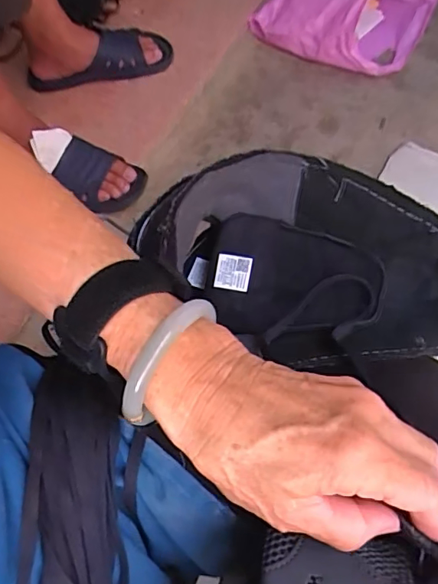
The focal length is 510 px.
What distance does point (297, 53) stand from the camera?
1.025 m

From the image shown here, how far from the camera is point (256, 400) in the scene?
0.683 ft

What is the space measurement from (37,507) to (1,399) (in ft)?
0.234

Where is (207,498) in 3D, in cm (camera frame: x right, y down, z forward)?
(-0.7, 12.2, 28.8)

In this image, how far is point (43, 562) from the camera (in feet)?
0.847

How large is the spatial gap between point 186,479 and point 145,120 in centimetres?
84.3

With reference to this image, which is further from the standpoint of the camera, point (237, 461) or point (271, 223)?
point (271, 223)

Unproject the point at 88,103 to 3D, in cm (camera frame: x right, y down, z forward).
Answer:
(-25.0, -35.4, 101.8)

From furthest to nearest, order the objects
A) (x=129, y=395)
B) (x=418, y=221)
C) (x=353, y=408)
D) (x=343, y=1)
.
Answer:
(x=343, y=1)
(x=418, y=221)
(x=129, y=395)
(x=353, y=408)

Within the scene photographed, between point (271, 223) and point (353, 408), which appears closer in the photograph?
point (353, 408)

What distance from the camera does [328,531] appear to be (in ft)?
0.669

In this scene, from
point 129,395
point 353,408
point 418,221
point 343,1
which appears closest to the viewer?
point 353,408

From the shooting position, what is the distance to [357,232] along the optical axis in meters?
0.379

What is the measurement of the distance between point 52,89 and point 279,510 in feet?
3.296

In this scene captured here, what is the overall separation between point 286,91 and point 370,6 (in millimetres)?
229

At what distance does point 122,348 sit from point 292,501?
9.6cm

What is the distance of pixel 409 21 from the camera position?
1071 millimetres

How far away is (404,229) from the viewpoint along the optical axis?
380 millimetres

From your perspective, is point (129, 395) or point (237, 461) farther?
point (129, 395)

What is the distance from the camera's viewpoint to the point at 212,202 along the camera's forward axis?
1.254 ft

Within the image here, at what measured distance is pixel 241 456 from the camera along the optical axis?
20.0 centimetres

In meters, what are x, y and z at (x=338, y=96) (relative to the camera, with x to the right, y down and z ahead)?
(0.213, -0.347, 0.970)

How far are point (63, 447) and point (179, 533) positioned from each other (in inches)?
3.54
